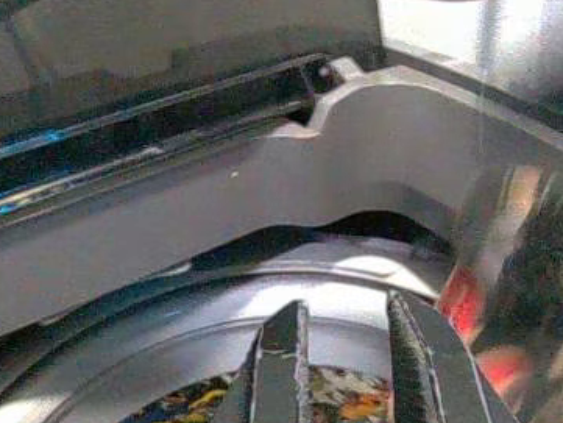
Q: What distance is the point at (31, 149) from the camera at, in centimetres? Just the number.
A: 32.8
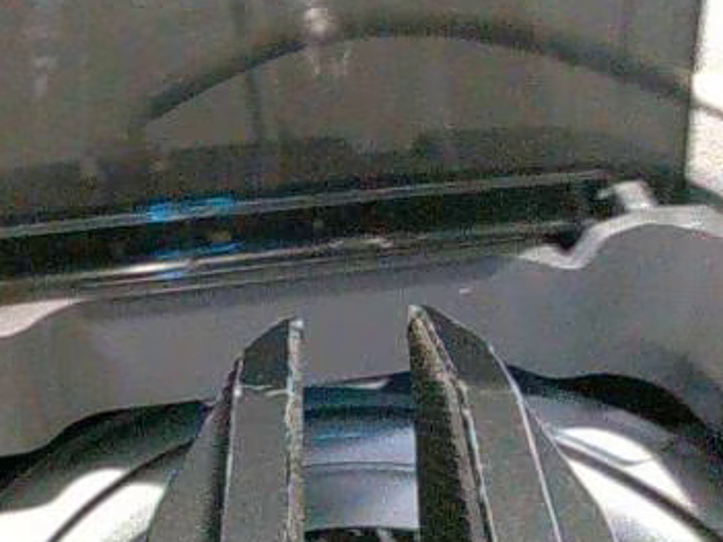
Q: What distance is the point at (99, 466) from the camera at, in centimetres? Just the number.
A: 44.5
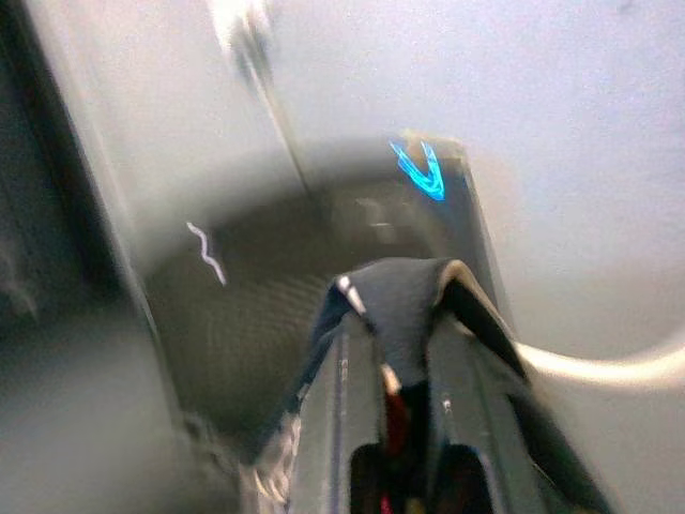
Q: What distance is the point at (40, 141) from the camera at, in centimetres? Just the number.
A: 84.6
